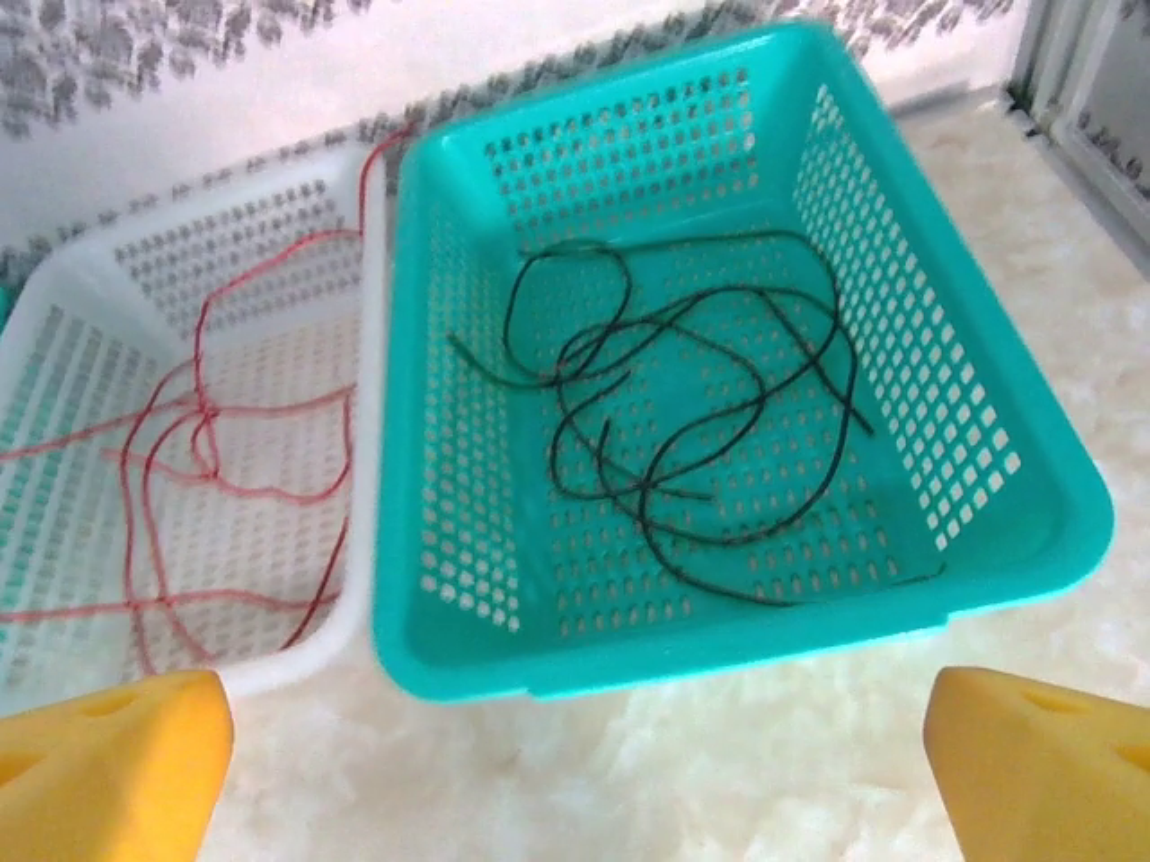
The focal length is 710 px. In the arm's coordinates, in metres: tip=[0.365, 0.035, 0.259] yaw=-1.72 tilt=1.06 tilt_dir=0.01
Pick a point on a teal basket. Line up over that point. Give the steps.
Teal basket: at (521, 588)
Going straight down, the gripper lands at: (740, 843)
Error right in the picture ≈ -0.093 m
Error up in the picture ≈ 0.115 m
Picture right, in the arm's axes = (cos(yaw), sin(yaw)) = (cos(-1.72), sin(-1.72)) = (-0.149, -0.989)
Picture up, in the arm's axes = (-sin(yaw), cos(yaw)) = (0.989, -0.149)
Move = error right × picture right + error up × picture up = -0.093 × (-0.149, -0.989) + 0.115 × (0.989, -0.149) = (0.128, 0.075) m
Goal = tip + move = (0.365, 0.035) + (0.128, 0.075) = (0.493, 0.110) m
Distance to move = √(0.128² + 0.075²) = 0.148 m
Already lined up (within 0.02 m)? 0.148 ≥ 0.02, so no
